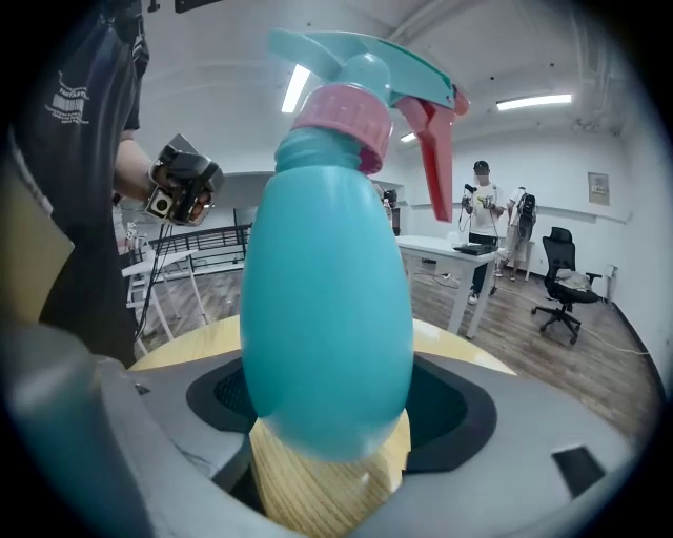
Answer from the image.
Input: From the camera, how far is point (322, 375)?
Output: 0.078 m.
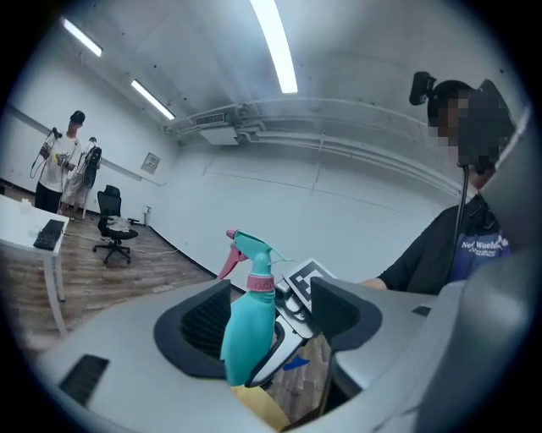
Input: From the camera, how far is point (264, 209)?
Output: 2.612 m.
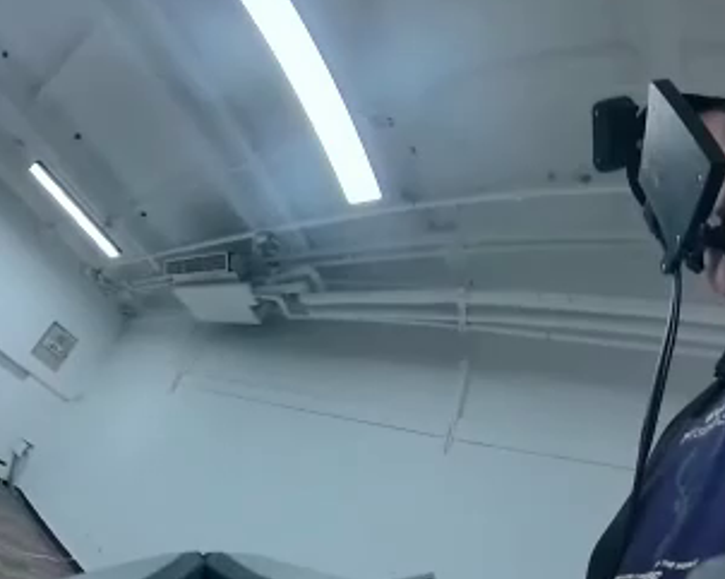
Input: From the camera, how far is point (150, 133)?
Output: 3.084 m.
